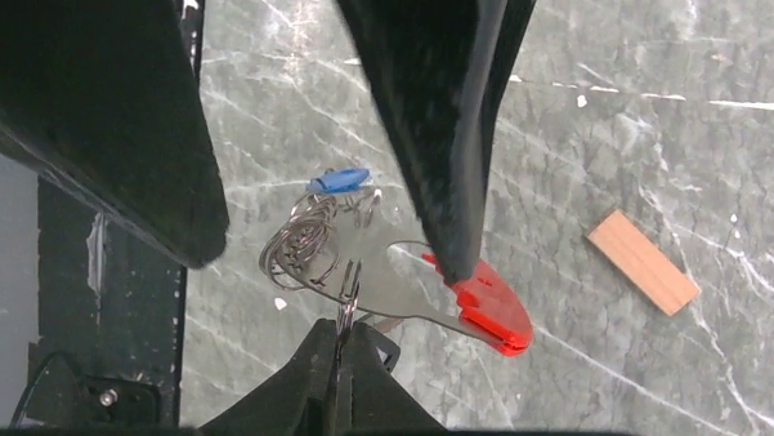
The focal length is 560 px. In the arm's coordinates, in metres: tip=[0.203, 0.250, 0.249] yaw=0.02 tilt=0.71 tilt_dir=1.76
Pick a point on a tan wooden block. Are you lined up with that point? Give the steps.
Tan wooden block: pixel (639, 258)
Where the gripper would land, going straight down: (408, 230)
Error right in the image ≈ 0.147 m
Error up in the image ≈ -0.015 m
Image right, in the arm's axes = (cos(yaw), sin(yaw)) = (cos(0.02), sin(0.02)) = (1.000, 0.020)
Image up, in the arm's axes = (-sin(yaw), cos(yaw)) = (-0.020, 1.000)
Move = error right * image right + error up * image up = 0.147 * (1.000, 0.020) + (-0.015) * (-0.020, 1.000) = (0.147, -0.012) m
New position = tip + move = (0.203, 0.250) + (0.147, -0.012) = (0.350, 0.238) m
Length of the move = sqrt(0.147^2 + (-0.012)^2) = 0.147 m
Lined up (within 0.02 m)? 0.147 >= 0.02, so no
